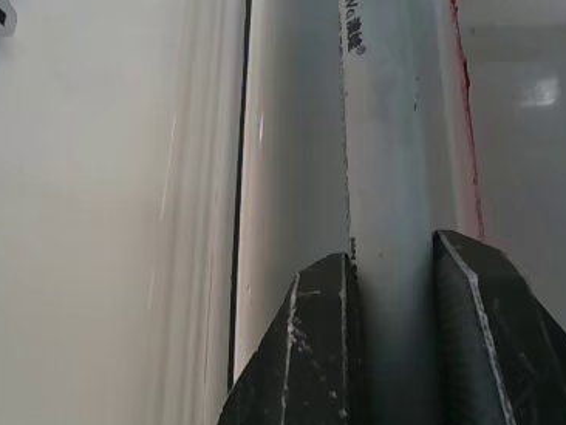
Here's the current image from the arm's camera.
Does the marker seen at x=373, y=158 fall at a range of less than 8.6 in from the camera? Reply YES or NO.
YES
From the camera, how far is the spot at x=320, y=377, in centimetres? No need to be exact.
About 6 cm
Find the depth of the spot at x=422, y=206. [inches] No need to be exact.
About 4 in
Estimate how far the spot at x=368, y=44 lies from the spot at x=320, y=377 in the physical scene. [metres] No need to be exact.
About 0.07 m
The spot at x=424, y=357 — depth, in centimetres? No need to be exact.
About 8 cm
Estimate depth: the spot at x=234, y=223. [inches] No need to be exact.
About 5 in
